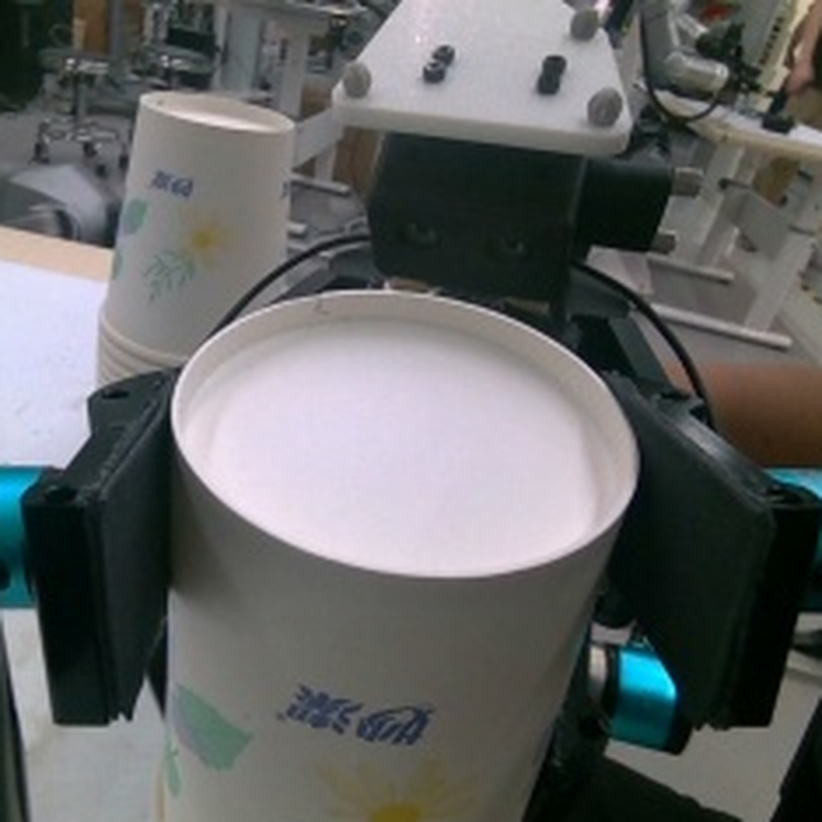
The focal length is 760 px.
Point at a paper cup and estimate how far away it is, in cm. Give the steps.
Position in the image: (407, 470)
Edges: (175, 563), (598, 575)
Span in the image = √((598 - 175)² + (575 - 563)²) = 423 px
Physical span ≈ 4.3 cm
Depth = focal length · physical span / span in the image = 760 · 4.3 / 423 = 7.7 cm
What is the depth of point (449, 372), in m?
0.094
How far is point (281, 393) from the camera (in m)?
0.088
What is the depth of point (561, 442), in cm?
8.6
